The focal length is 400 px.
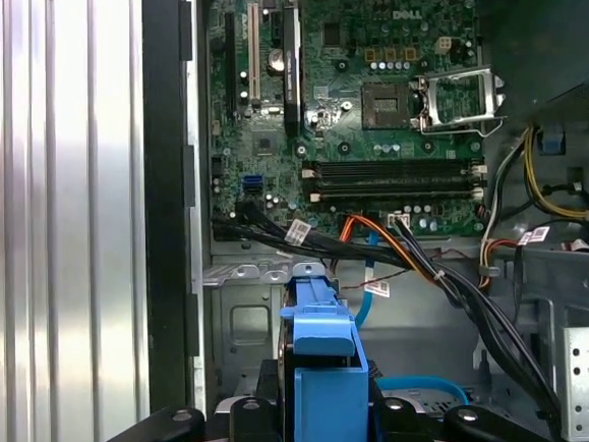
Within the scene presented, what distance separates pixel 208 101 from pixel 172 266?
0.683 ft

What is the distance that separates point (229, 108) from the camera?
1.178 ft

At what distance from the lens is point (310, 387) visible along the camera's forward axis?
120 millimetres

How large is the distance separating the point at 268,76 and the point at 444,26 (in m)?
0.168

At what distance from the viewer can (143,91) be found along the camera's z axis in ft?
0.662

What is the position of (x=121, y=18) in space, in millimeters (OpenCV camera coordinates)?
(-166, -194, 383)

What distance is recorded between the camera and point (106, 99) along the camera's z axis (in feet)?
1.244

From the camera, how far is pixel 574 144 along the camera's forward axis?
14.89 inches

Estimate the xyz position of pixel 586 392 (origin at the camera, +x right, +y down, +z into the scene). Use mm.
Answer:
(156, 92, 214)

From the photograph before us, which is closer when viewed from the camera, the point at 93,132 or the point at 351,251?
the point at 351,251

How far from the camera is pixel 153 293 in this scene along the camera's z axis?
199 millimetres

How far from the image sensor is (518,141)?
37.0 cm

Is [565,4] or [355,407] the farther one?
[565,4]

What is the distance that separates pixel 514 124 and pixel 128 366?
1.334 ft

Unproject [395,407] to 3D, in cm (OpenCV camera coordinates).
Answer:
(2.9, 5.4, 11.5)

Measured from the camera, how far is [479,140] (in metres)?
0.364

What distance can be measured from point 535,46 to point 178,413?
1.099ft

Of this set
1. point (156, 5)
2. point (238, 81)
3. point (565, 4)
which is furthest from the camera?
point (238, 81)

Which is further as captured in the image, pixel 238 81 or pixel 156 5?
pixel 238 81

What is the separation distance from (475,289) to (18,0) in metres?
0.486

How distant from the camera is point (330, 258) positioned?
303 millimetres

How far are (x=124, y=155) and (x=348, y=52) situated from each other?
0.749 feet

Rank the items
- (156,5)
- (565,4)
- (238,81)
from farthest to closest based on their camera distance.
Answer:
(238,81) → (565,4) → (156,5)
